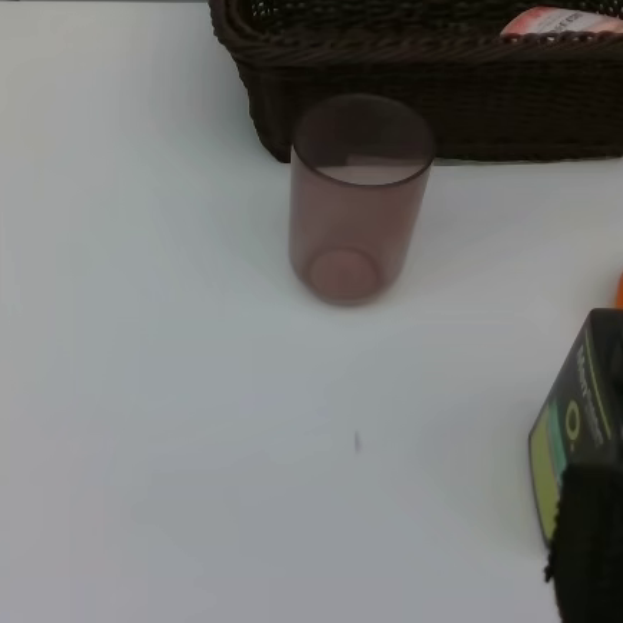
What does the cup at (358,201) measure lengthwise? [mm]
111 millimeters
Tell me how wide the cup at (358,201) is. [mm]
62 millimeters
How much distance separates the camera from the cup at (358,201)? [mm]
400 millimeters
